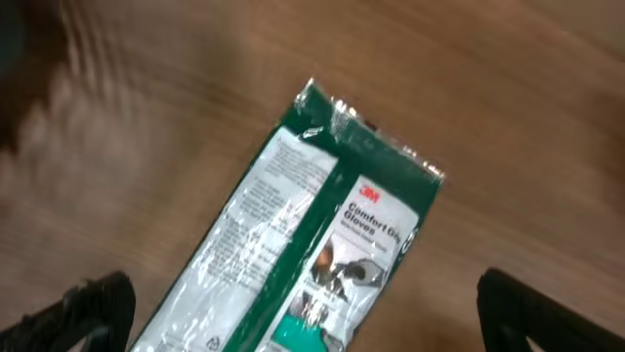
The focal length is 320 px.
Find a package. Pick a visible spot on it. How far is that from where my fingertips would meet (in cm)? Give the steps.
Where the fingertips would meet: pixel (310, 289), depth: about 9.5 cm
Package: pixel (285, 277), depth: about 22.5 cm
Ahead = object depth - fingertip depth = 22.5 - 9.5 = 13.0 cm
Right of the fingertips: about -1.9 cm
Down from the fingertips: about 3.7 cm
Total distance = sqrt(ahead^2 + right^2 + down^2) = sqrt(13.0^2 + (-1.9)^2 + 3.7^2) = 13.6 cm
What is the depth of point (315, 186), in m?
0.24
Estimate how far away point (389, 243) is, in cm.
24.8
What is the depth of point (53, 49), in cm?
22.9
